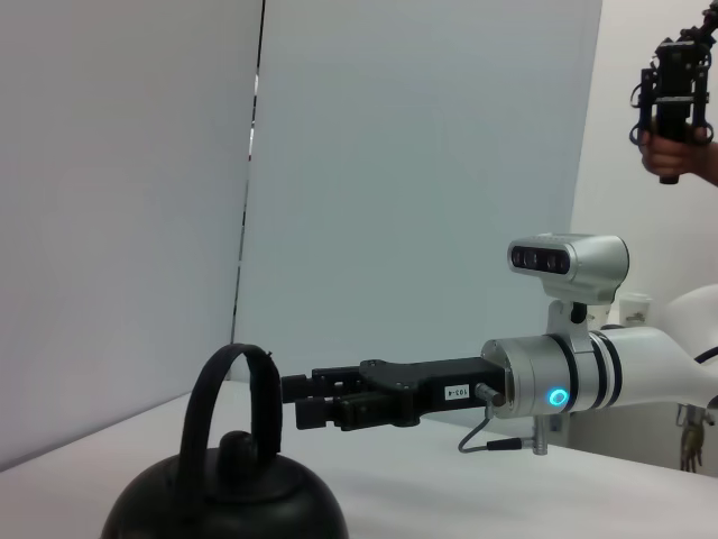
Operator: Report the depth value at the teapot located at (226,506). Answer in a sentence.
Robot: That's 334 millimetres.
Operator: I want the one farther from the camera, the spot at (452,458) or the spot at (463,327). Answer in a sentence.
Robot: It's the spot at (463,327).
Operator: camera to the spot at (646,356) distance pls
Tell me briefly.
Robot: Estimated at 498 millimetres.
Operator: In three-dimensional space, how far apart are the spot at (611,167) and the teapot located at (226,506)? Answer in a sentence.
Robot: The distance is about 2008 millimetres.
Operator: I want to know how far the spot at (185,345) is from the camera. Answer in a sentence.
Robot: The depth is 787 millimetres.
